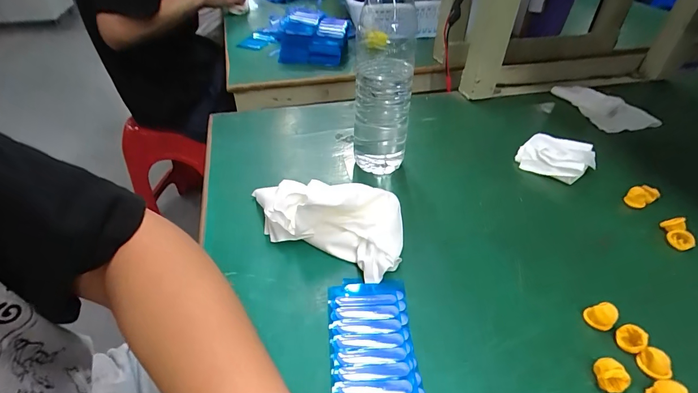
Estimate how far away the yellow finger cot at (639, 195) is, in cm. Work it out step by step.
Edge pixels: (623, 197), (660, 197)
Real size: about 4.2 cm
Apparent size = 660 - 623 = 37 px
Focal length: about 360 px
Distance from the camera = focal length * real size / apparent size = 360 * 4.2 / 37 = 40.9 cm
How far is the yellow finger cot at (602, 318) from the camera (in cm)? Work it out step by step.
Edge pixels: (582, 315), (619, 315)
Real size: about 3.0 cm
Apparent size = 619 - 582 = 37 px
Distance from the camera = focal length * real size / apparent size = 360 * 3.0 / 37 = 29.2 cm
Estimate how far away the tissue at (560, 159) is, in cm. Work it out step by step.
Edge pixels: (517, 150), (595, 167)
Real size: about 10.1 cm
Apparent size = sqrt((595 - 517)^2 + (167 - 150)^2) = 80 px
Distance from the camera = focal length * real size / apparent size = 360 * 10.1 / 80 = 45.5 cm
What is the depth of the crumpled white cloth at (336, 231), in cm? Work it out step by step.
Edge pixels: (264, 225), (403, 236)
Real size: about 13.8 cm
Apparent size = sqrt((403 - 264)^2 + (236 - 225)^2) = 139 px
Distance from the camera = focal length * real size / apparent size = 360 * 13.8 / 139 = 35.7 cm
